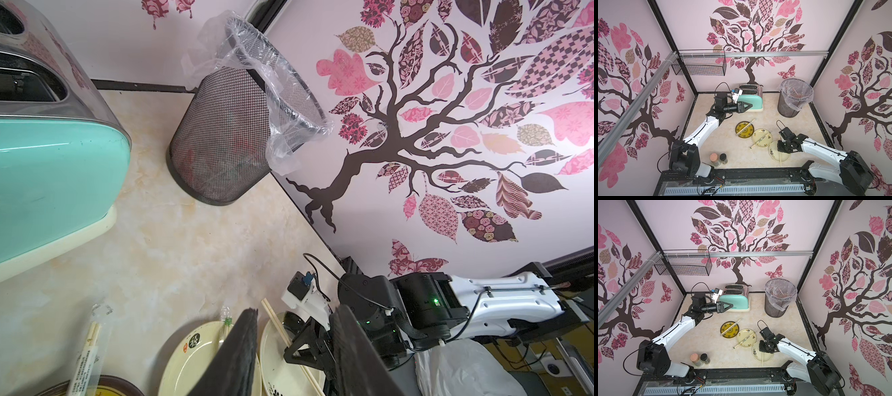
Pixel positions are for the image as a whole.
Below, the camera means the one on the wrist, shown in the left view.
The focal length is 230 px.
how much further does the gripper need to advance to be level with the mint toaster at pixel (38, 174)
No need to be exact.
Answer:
I'd say 0.09 metres.
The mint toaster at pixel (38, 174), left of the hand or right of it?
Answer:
Left, I think.
